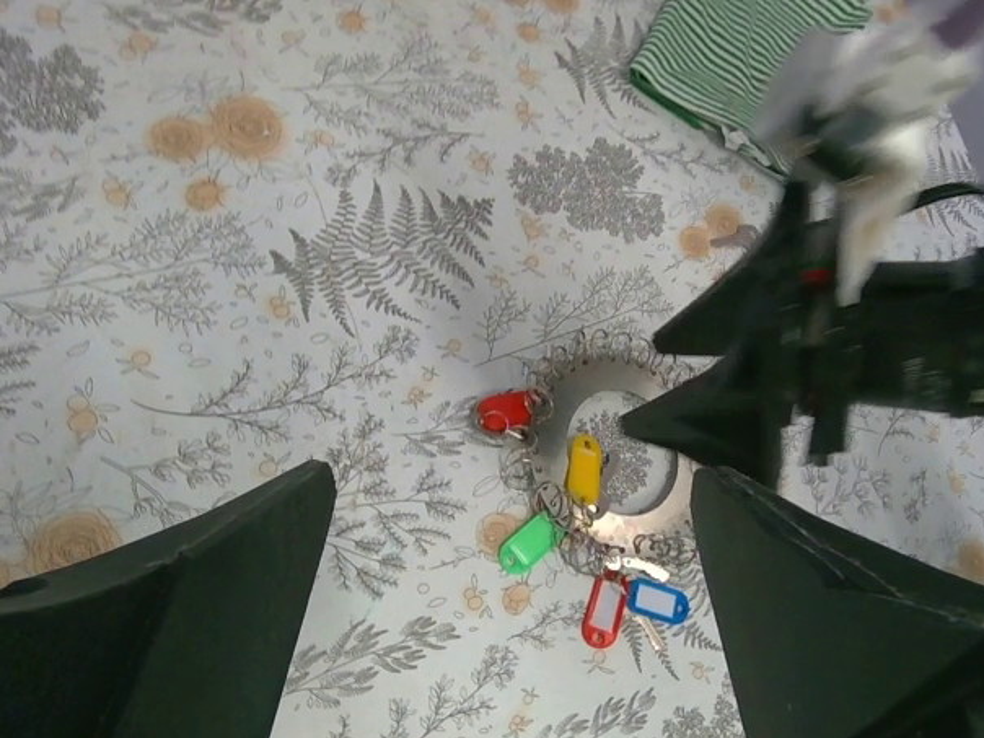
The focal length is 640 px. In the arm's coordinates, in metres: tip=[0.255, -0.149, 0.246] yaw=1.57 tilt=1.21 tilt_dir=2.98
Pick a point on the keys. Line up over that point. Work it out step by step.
Keys: at (584, 465)
Where the gripper would land: (359, 547)
Error right in the picture ≈ 0.135 m
Error up in the picture ≈ 0.054 m
Picture right, in the arm's axes = (cos(yaw), sin(yaw)) = (cos(1.57), sin(1.57)) = (0.001, 1.000)
Picture up, in the arm's axes = (-sin(yaw), cos(yaw)) = (-1.000, 0.001)
Move = error right × picture right + error up × picture up = 0.135 × (0.001, 1.000) + 0.054 × (-1.000, 0.001) = (-0.054, 0.135) m
Target = tip + move = (0.255, -0.149) + (-0.054, 0.135) = (0.201, -0.014) m
Length of the move = √((-0.054)² + 0.135²) = 0.145 m
Lined up before moving (within 0.02 m)? 0.145 ≥ 0.02, so no
